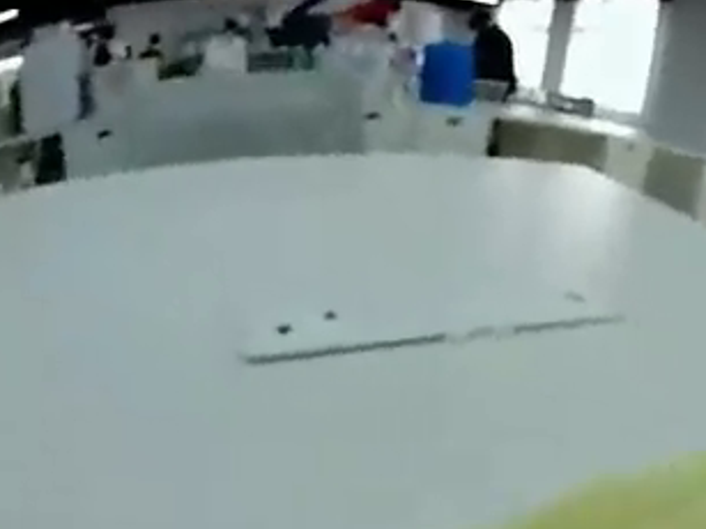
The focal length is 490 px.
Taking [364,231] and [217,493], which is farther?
[364,231]

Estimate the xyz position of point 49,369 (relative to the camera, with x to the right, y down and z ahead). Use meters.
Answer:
(-0.204, 0.055, 0.273)

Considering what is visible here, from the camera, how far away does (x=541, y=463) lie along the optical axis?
8.11 inches

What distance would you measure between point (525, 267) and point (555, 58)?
225.59 inches

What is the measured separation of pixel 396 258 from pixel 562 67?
5747mm

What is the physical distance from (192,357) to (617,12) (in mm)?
5653

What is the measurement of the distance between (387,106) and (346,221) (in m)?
1.767

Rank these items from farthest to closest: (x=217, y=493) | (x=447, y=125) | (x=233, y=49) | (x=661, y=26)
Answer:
(x=233, y=49)
(x=661, y=26)
(x=447, y=125)
(x=217, y=493)

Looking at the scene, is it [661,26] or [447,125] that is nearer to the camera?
[447,125]

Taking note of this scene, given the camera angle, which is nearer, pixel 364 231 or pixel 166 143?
pixel 364 231

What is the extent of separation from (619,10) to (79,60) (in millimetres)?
4980

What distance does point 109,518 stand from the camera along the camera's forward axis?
0.175 metres

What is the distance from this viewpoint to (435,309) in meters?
0.342

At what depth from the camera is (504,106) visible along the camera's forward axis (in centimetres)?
277.6

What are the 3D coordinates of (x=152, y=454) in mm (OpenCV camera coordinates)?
(-101, 86, 212)

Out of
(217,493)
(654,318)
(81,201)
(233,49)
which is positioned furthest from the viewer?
(233,49)

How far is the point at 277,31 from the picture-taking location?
533.6 centimetres

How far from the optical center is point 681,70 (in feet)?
10.560

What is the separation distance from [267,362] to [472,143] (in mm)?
2167

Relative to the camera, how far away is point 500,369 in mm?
278

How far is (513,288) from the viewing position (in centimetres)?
37.7

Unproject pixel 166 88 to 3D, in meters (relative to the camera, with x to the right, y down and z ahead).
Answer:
(-0.398, -0.383, 0.937)

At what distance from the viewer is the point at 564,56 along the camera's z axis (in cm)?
504.6
